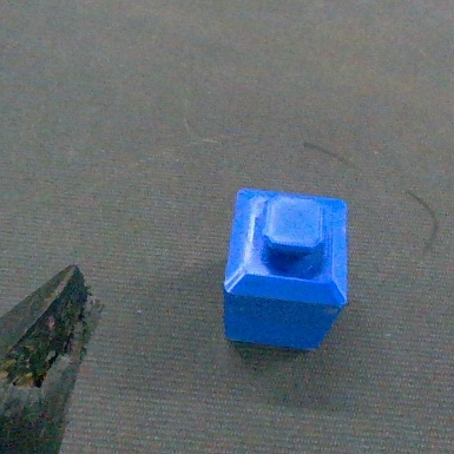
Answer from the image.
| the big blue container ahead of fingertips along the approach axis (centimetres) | 5.5 |
